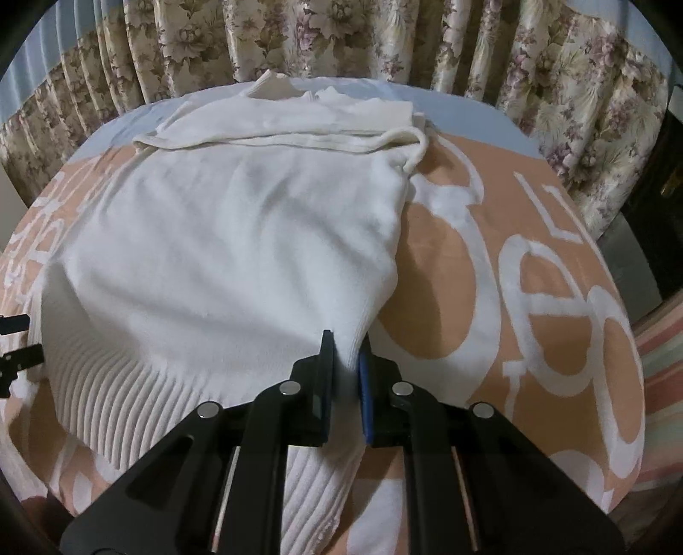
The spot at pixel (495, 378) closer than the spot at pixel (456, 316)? yes
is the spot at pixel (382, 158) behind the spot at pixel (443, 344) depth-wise yes
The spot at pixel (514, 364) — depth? 139 mm
